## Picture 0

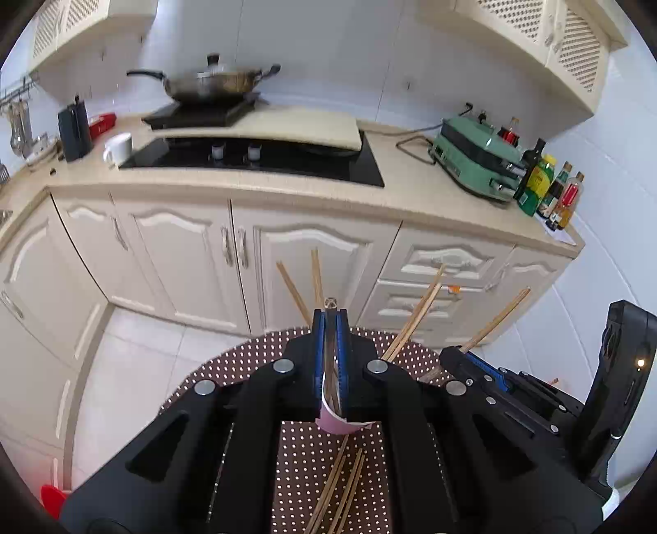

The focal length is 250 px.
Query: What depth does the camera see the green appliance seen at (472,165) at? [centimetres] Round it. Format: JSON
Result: {"answer_cm": 63}
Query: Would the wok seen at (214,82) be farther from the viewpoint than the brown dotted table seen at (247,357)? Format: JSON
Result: {"answer": true}
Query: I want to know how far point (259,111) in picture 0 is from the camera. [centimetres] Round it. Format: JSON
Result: {"answer_cm": 70}
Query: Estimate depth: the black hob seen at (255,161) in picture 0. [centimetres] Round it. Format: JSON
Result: {"answer_cm": 59}
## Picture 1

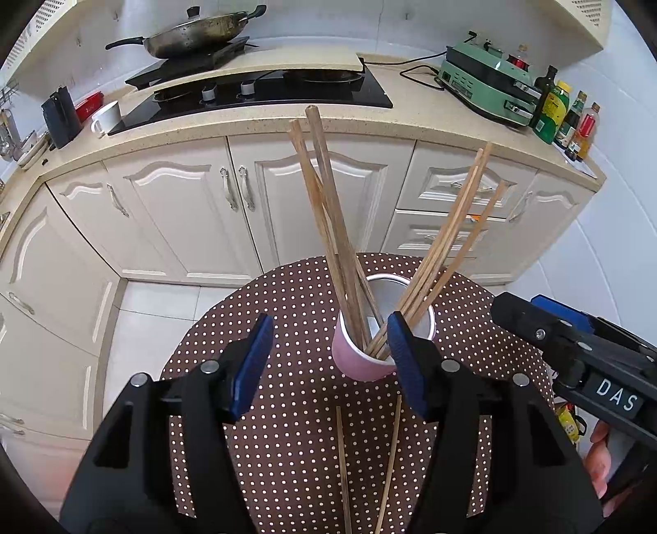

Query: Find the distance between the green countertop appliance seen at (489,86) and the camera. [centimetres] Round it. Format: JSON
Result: {"answer_cm": 47}
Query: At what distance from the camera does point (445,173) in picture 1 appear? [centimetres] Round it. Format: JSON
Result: {"answer_cm": 56}
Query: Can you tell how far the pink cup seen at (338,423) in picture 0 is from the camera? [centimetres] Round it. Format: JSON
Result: {"answer_cm": 22}
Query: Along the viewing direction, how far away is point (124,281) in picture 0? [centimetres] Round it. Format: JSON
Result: {"answer_cm": 79}
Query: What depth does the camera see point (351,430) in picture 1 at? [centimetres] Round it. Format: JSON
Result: {"answer_cm": 23}
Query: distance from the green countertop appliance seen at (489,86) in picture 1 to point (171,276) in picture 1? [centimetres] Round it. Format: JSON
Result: {"answer_cm": 135}
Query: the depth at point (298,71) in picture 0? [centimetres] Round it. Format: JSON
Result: {"answer_cm": 79}
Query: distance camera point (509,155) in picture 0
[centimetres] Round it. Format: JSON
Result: {"answer_cm": 58}
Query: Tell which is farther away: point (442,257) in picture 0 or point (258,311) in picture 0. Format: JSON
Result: {"answer": "point (258,311) in picture 0"}
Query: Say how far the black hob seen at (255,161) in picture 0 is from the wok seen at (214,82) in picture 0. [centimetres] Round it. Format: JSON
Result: {"answer_cm": 26}
